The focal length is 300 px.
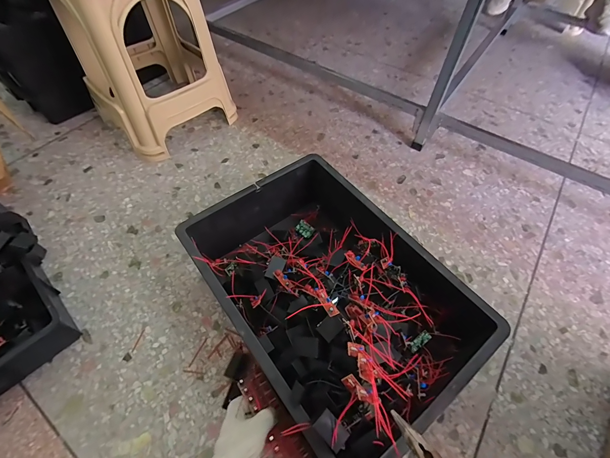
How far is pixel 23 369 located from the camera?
55.1 centimetres

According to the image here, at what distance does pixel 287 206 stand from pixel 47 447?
2.137 ft

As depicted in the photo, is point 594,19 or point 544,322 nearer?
point 544,322

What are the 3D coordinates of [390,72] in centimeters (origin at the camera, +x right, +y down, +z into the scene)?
(35.4, -65.1, 125.6)

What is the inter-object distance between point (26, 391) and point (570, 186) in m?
1.431

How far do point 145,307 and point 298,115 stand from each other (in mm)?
791

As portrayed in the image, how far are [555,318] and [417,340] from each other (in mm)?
385

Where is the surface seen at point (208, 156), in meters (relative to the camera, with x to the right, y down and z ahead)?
(-0.306, -0.229, 0.963)

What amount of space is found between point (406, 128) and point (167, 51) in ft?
2.914

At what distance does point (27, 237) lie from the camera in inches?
25.73

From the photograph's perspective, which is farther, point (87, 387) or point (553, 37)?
point (553, 37)

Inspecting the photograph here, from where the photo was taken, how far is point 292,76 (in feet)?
4.088

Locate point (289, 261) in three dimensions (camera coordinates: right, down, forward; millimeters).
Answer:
(-31, 65, 600)

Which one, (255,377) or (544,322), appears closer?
(255,377)

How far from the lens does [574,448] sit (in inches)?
21.35

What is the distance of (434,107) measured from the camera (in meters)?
0.872

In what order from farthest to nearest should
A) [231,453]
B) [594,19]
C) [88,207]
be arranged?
[594,19]
[88,207]
[231,453]

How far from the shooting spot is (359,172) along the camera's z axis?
929mm

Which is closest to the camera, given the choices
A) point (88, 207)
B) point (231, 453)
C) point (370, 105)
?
point (231, 453)

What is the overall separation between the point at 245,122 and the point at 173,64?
0.372m

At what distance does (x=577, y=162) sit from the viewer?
96.4 centimetres

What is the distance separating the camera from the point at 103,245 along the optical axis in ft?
2.518

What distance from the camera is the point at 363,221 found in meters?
0.651
